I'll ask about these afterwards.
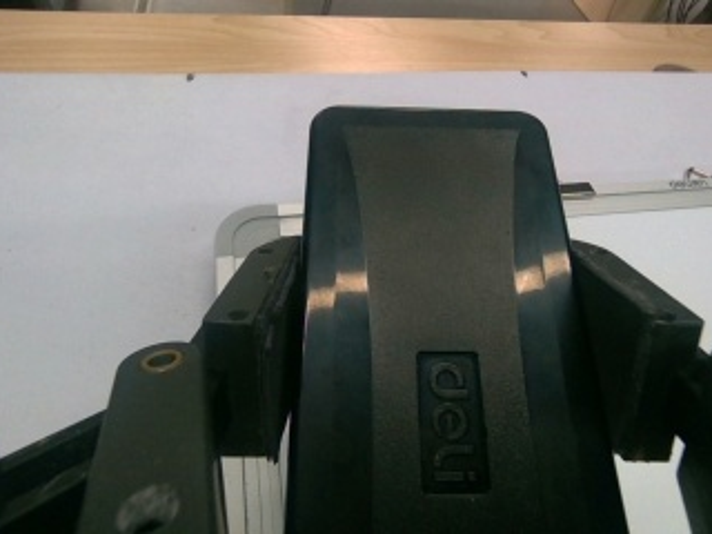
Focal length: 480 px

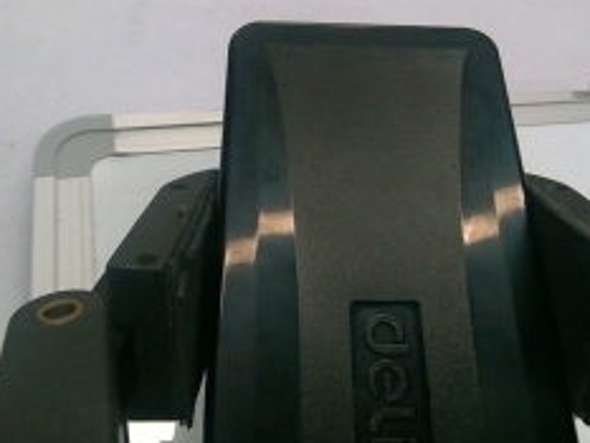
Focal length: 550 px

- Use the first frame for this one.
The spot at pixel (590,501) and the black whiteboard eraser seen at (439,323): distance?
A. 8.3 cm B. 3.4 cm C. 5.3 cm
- B
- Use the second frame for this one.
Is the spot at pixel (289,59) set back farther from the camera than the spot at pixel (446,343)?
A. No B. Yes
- B
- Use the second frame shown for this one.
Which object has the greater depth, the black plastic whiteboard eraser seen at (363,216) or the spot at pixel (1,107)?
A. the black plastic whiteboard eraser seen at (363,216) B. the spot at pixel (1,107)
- B
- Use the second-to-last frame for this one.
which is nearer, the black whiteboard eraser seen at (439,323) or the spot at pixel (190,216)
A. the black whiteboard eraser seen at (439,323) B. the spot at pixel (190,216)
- A
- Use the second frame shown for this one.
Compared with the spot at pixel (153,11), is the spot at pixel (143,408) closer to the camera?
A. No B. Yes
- B
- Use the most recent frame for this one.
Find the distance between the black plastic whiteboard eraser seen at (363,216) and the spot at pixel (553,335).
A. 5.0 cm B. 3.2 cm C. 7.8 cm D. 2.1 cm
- B
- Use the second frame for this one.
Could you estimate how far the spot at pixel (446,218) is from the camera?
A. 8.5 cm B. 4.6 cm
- A
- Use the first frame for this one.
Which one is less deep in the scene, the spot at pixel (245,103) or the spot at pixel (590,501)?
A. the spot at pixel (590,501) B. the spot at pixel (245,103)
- A
